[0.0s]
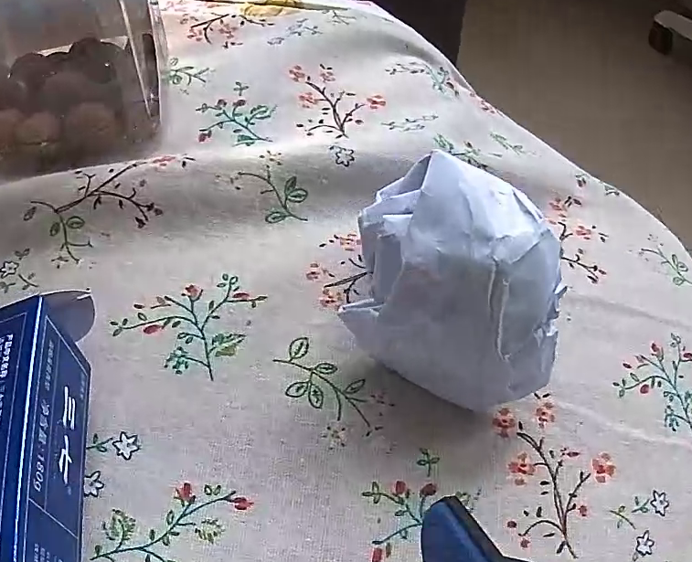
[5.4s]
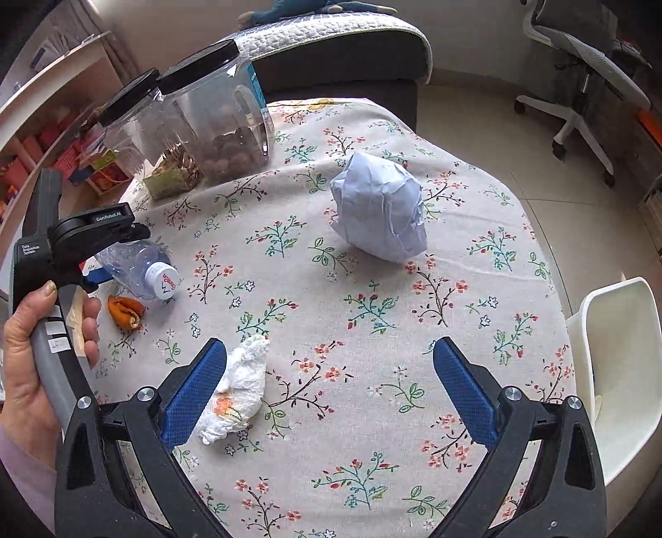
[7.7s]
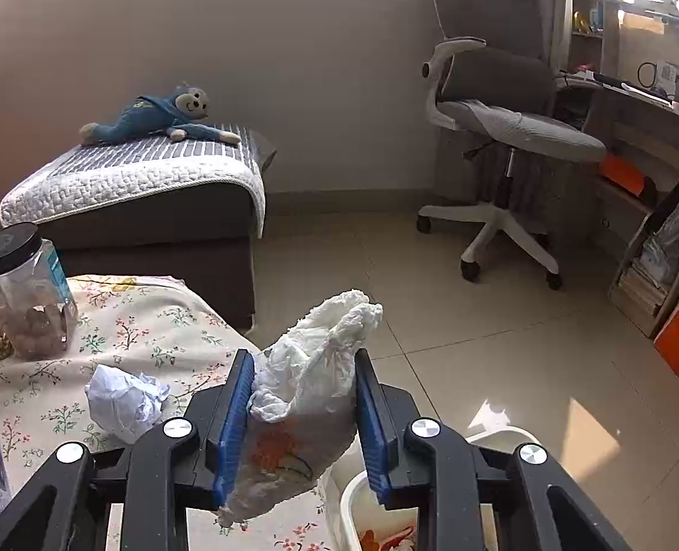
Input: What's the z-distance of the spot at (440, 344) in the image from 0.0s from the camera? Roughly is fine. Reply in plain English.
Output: 166 mm or so.
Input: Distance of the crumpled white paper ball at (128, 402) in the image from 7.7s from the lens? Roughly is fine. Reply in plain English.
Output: The depth is 263 mm.
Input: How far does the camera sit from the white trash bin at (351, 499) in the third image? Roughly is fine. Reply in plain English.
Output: 272 mm from the camera.
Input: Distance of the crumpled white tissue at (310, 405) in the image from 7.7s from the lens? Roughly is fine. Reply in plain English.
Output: Estimated at 101 mm.
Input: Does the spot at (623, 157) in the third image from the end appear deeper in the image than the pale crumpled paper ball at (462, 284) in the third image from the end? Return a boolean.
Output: True
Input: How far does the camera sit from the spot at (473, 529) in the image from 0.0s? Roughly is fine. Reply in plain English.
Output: Its depth is about 99 mm.
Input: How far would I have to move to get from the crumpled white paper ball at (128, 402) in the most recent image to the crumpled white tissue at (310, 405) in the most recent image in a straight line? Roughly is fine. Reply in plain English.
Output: About 249 mm.
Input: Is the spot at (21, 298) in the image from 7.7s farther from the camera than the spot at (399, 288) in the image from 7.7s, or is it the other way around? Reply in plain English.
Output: The spot at (399, 288) in the image from 7.7s, I'd say.
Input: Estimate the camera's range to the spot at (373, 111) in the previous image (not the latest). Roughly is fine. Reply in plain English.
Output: I'd estimate 301 mm.
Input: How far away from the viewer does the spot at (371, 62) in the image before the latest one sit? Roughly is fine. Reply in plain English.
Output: About 371 mm.
